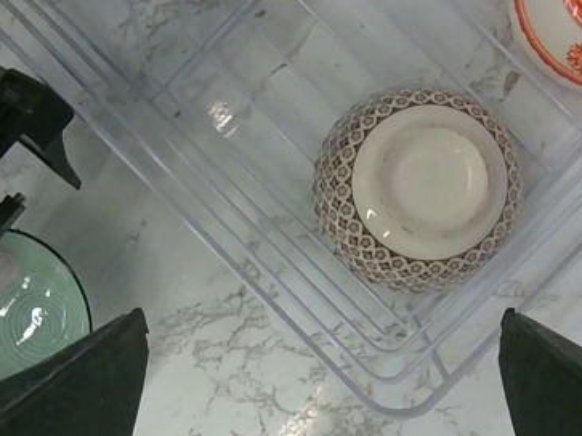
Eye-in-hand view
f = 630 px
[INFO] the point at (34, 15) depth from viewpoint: 0.408m.
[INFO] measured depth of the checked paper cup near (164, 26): Not in the image.
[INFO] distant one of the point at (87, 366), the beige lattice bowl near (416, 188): The beige lattice bowl near (416, 188).
